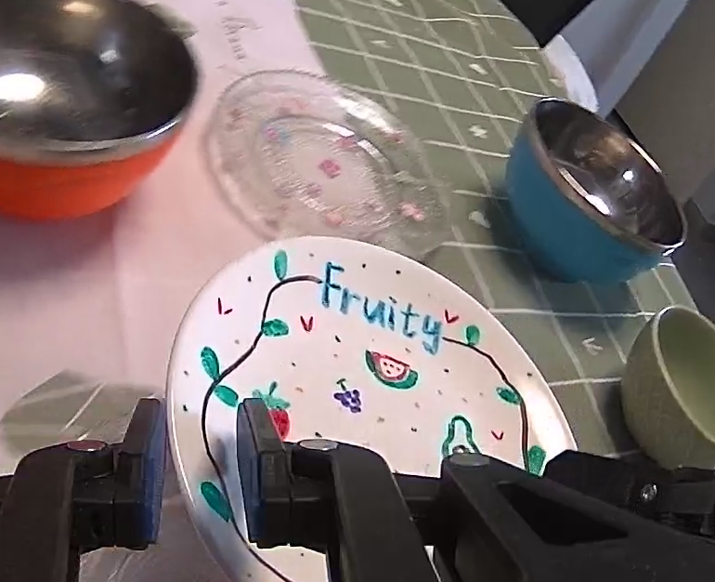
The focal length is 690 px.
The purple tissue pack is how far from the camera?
No purple tissue pack visible
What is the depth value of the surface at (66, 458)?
0.093 metres
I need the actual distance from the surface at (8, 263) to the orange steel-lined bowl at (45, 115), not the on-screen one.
0.069 metres
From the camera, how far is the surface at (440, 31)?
0.615 metres
